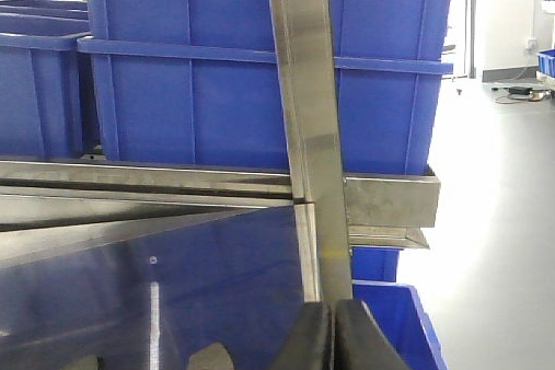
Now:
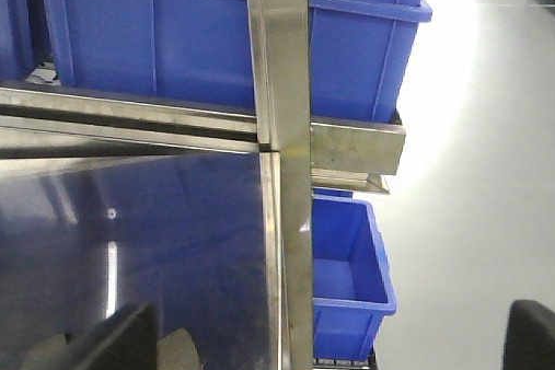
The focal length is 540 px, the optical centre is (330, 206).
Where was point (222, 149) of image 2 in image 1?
[258, 206]
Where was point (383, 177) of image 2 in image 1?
[421, 231]
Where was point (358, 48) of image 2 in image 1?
[384, 105]
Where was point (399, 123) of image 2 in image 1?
[432, 174]
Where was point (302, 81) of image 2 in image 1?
[331, 129]
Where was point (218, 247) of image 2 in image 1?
[254, 279]
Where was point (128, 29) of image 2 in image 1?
[169, 103]
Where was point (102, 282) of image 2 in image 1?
[138, 313]
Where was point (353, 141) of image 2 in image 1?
[386, 195]
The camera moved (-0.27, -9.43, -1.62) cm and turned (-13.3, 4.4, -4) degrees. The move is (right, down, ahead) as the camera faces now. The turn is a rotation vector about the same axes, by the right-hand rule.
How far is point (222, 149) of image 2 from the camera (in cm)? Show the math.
Match in image 1: (258, 206)
Lens distortion: small
Without the rotation = (258, 206) rotated by (13.3, -4.4, 4) degrees = (217, 71)
Disparity in y = 71 − 149 = -78 px
Pixels from centre = 71 − 206 = -135 px
Depth = (focal length × move down − pixels from centre × move ahead) / disparity = (540 × (-9.43) − (-135) × (-1.62)) / (-78) = (-5092.2 − 218.7) / (-78) = -5310.9 / (-78) = 68.1 cm
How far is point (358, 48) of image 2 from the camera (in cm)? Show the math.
Match in image 1: (384, 105)
Lens distortion: small
Without the rotation = (384, 105) rotated by (13.3, -4.4, 4) degrees = (357, -29)
Disparity in y = -29 − 48 = -77 px
Pixels from centre = -29 − 206 = -235 px
Depth = (focal length × move down − pixels from centre × move ahead) / disparity = (540 × (-9.43) − (-235) × (-1.62)) / (-77) = (-5092.2 − 380.7) / (-77) = -5472.9 / (-77) = 71.1 cm
